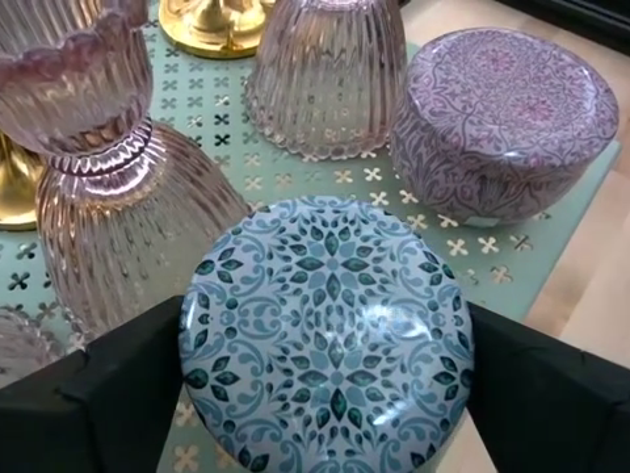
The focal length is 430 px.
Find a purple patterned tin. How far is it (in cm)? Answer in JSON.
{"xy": [505, 120], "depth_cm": 11.5}
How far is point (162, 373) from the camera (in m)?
0.09
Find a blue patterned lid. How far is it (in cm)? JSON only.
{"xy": [328, 347], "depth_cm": 7.9}
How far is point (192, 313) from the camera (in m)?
0.08
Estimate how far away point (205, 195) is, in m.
0.10
